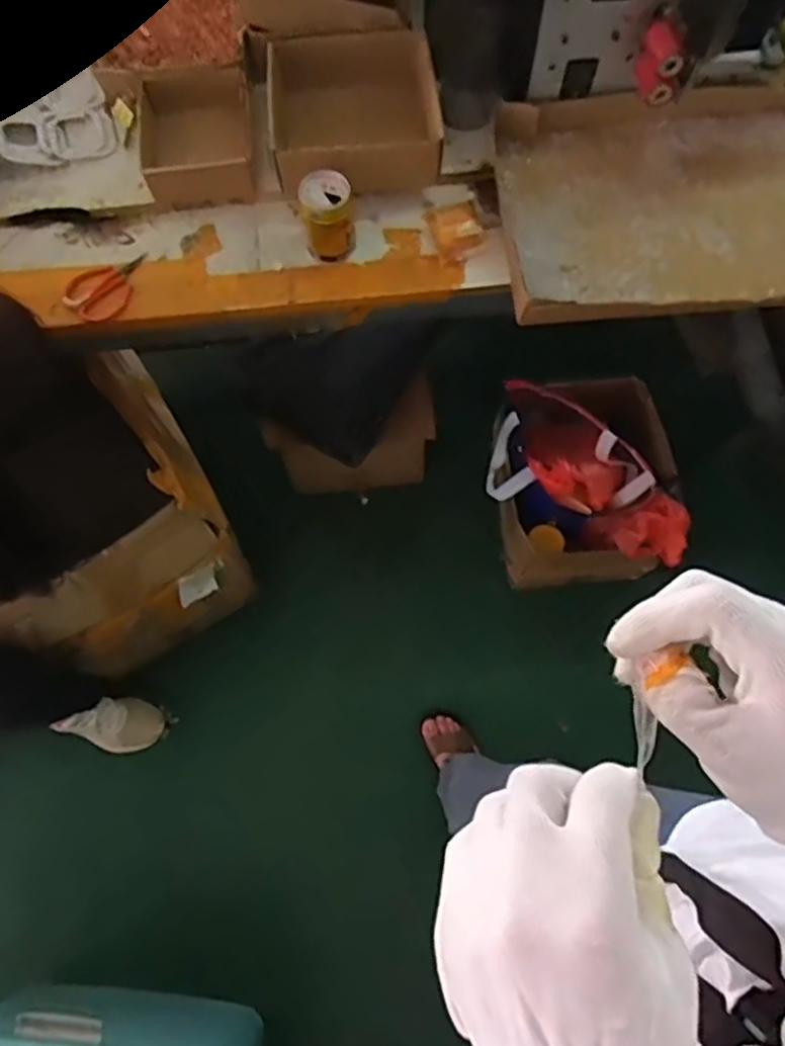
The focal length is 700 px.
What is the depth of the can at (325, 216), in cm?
84.1
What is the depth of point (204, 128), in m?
0.865
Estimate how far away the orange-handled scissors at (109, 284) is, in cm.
85.5
